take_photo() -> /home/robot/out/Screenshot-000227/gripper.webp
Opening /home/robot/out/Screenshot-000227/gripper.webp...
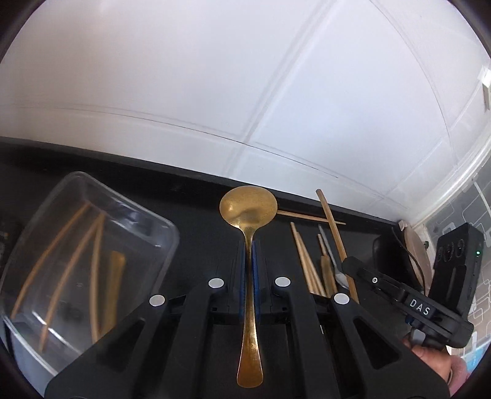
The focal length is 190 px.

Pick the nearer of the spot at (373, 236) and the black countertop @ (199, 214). The black countertop @ (199, 214)
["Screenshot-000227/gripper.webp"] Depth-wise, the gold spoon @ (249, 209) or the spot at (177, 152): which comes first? The gold spoon @ (249, 209)
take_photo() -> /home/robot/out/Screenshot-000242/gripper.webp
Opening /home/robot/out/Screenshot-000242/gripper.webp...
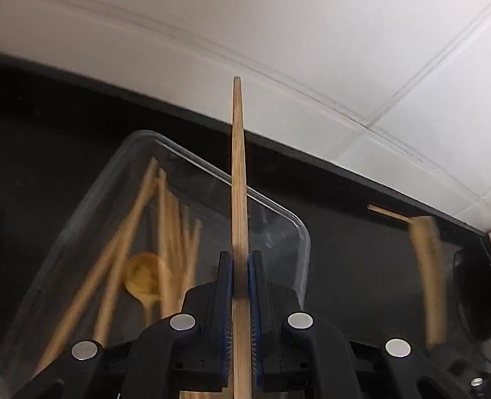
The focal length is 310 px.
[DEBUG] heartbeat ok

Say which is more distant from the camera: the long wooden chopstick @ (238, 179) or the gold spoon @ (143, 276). The gold spoon
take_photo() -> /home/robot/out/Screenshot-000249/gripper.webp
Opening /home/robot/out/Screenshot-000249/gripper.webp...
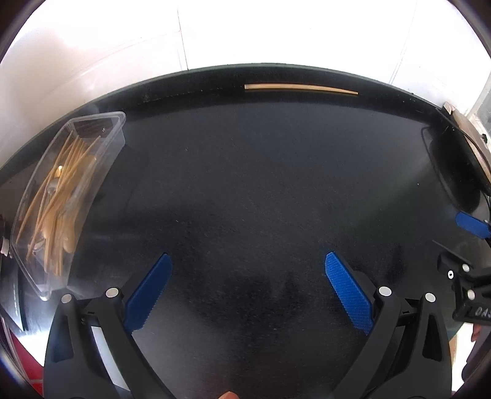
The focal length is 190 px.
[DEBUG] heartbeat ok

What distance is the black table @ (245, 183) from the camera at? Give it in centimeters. 19.9 centimetres
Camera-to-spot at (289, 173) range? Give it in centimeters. 20.5 centimetres
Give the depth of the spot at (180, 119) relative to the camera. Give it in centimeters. 25.8 centimetres
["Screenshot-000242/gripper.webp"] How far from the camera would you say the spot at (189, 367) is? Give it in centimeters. 6.8 centimetres
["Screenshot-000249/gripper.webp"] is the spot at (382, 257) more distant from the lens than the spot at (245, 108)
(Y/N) N
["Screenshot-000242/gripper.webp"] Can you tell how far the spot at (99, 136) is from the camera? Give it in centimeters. 31.3 centimetres
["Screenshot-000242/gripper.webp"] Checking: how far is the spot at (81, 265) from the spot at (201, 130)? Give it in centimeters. 20.3 centimetres
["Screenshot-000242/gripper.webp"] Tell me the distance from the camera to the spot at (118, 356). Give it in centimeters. 7.1 centimetres
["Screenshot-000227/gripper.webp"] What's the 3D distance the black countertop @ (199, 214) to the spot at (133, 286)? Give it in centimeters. 17.4 centimetres
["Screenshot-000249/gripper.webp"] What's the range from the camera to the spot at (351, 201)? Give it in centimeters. 18.4 centimetres
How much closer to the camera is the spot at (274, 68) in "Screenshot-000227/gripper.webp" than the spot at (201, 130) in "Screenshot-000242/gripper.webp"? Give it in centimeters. 12.8 centimetres
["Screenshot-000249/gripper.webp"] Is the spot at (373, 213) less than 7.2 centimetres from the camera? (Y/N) N
